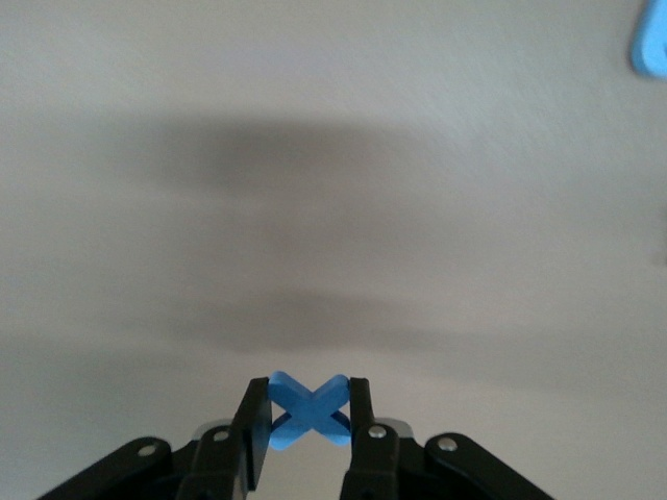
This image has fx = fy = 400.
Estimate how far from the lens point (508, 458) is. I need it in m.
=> The range from the camera to point (508, 458) is 0.220 m.
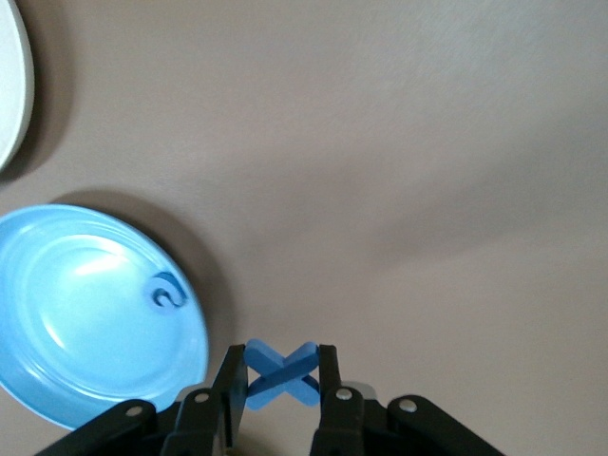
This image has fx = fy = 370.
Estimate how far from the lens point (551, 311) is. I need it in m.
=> The range from the camera to point (551, 311) is 0.252 m.
